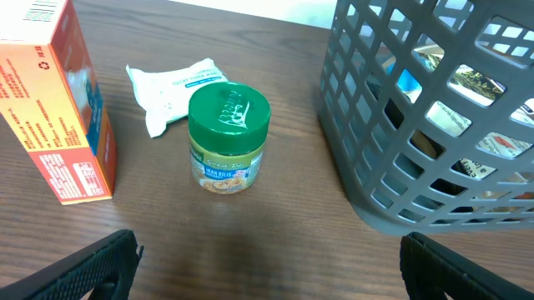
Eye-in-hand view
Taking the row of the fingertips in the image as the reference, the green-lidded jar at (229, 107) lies above it.
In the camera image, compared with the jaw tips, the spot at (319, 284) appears lower.
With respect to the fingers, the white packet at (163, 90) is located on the left.
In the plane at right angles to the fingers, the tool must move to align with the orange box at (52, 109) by 128 mm left and 24 mm up.
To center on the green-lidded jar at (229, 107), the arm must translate left.
